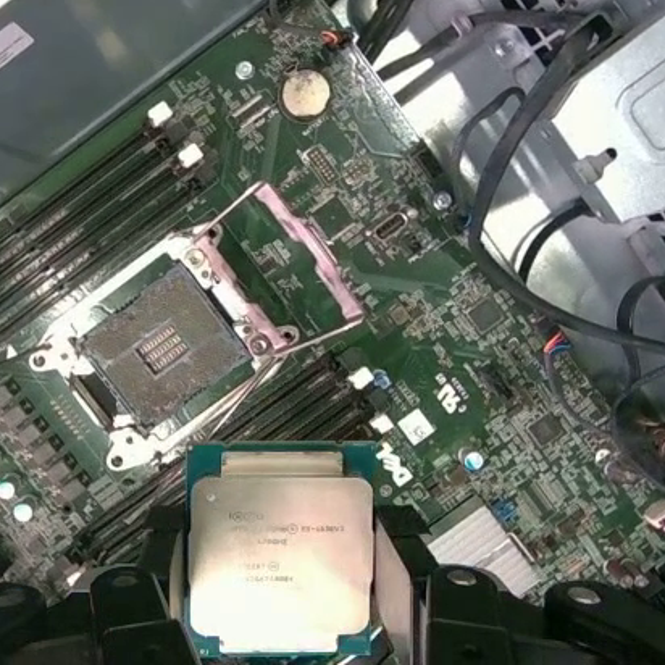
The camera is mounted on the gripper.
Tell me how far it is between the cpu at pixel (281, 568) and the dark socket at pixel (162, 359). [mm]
146
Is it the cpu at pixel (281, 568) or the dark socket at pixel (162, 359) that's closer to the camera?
cpu
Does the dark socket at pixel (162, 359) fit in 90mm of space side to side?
yes
